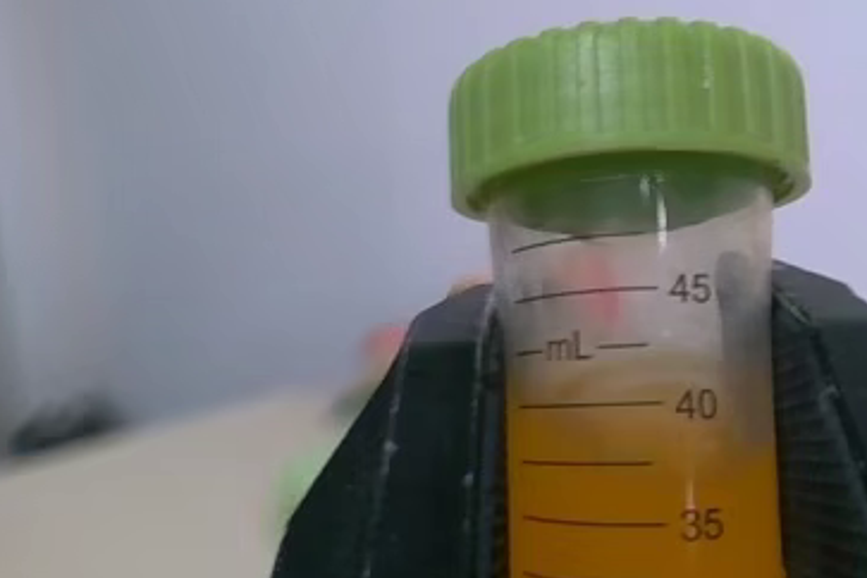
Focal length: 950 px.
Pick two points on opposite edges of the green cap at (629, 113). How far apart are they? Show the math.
Real size: about 3.3 cm
Endpoints: (451, 122), (804, 106)
Apparent size = sqrt((804 - 451)^2 + (122 - 106)^2) = 353 px
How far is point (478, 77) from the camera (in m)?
0.09
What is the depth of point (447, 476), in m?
0.07
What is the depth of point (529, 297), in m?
0.09
